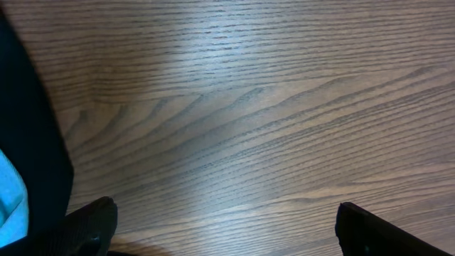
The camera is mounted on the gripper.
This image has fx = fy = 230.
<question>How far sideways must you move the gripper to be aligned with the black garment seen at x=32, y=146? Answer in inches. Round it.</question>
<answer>6 to the left</answer>
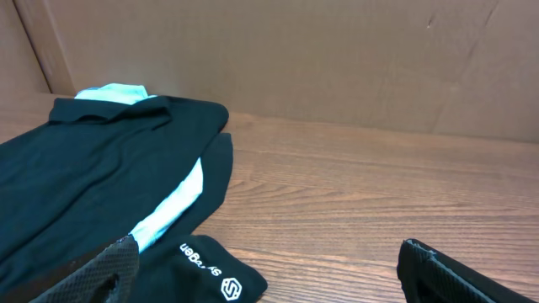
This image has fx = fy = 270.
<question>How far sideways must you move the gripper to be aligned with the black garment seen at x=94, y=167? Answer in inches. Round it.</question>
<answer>9 to the left</answer>
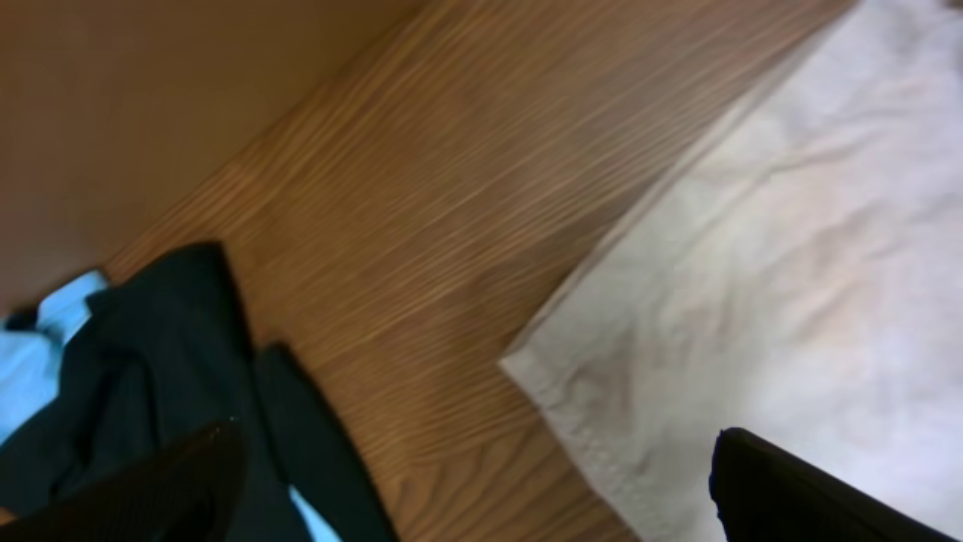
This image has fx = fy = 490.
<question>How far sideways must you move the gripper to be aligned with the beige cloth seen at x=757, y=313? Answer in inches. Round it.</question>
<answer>5 to the right</answer>
